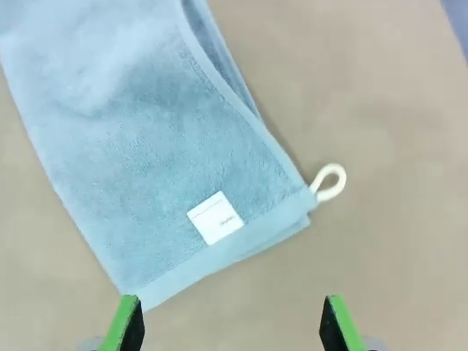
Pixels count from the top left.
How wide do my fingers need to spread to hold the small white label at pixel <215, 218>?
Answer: 32 millimetres
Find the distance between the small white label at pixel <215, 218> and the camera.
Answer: 245 millimetres
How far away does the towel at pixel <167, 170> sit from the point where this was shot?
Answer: 234 millimetres
